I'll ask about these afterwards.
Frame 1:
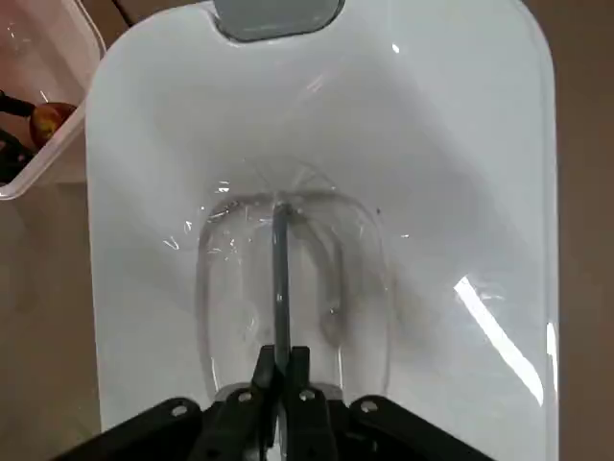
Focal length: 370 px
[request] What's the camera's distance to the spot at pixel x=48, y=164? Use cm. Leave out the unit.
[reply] 39.0
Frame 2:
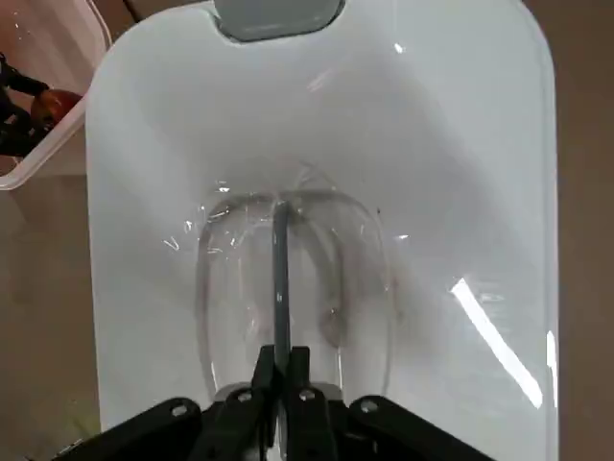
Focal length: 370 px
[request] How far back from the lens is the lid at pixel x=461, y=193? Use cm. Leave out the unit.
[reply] 16.7
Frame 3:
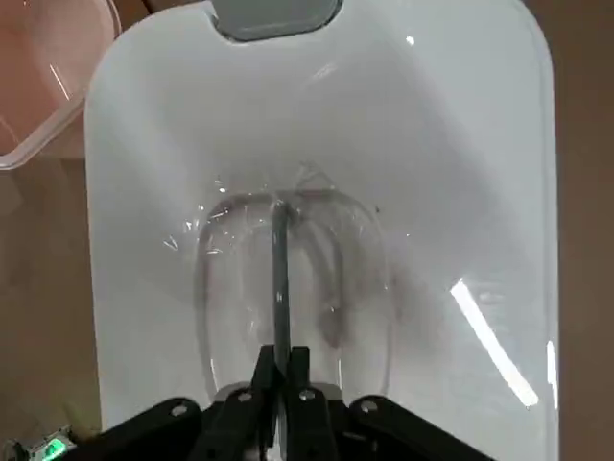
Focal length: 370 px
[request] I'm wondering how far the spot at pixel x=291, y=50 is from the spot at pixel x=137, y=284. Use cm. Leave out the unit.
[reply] 14.2
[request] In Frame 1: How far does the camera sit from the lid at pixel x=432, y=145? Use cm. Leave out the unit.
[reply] 16.8
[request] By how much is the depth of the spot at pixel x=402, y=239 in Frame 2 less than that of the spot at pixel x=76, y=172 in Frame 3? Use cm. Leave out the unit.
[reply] 35.8
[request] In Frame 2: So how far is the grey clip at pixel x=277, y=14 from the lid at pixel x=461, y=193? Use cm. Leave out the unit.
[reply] 12.0
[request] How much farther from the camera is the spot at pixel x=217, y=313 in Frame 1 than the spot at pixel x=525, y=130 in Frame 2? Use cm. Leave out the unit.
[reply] 4.2
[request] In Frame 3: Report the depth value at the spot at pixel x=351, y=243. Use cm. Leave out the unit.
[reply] 18.6
